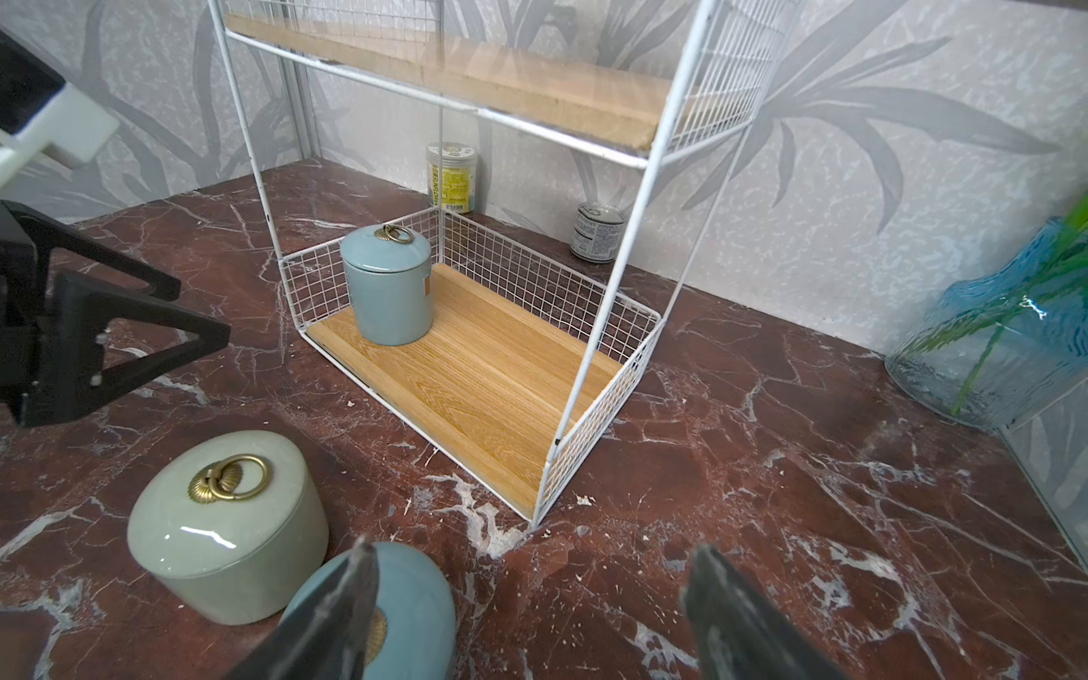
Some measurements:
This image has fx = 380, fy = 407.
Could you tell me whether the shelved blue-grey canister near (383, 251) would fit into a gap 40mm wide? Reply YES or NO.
NO

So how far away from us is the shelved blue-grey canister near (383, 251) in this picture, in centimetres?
roughly 34.1cm

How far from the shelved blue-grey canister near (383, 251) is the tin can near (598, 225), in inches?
roughly 13.0in

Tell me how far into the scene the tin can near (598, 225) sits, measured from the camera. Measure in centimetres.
roughly 56.2cm

